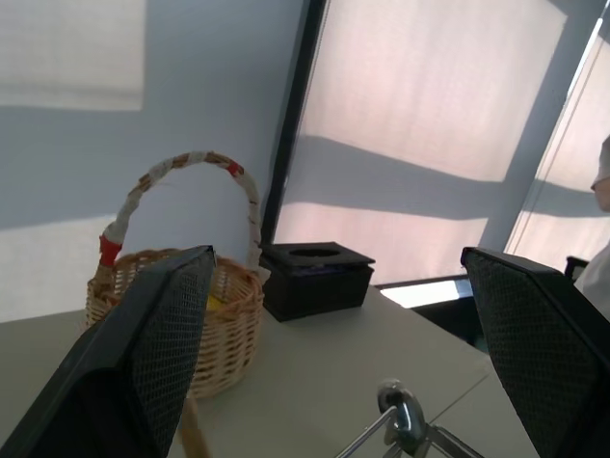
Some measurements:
1. Which of point x=209, y=155 and point x=414, y=43 is the camera farther from?
point x=414, y=43
2. Does point x=581, y=323 sit beyond the 0.03 m mark from the camera?
Yes.
3. which one is more distant point x=175, y=377 or point x=146, y=31
point x=146, y=31
